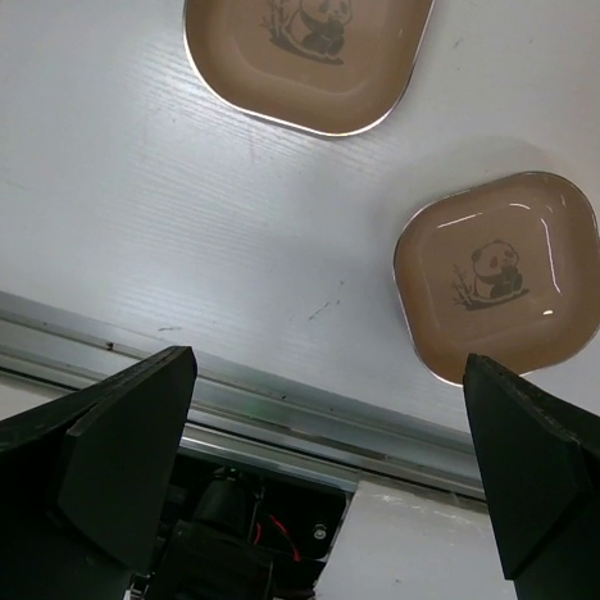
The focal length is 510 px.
The remaining forward travel before the fingers are even with the brown plate at x=313, y=62 is 26 cm.
In the photo, the brown plate at x=313, y=62 is found to the left of the gripper.
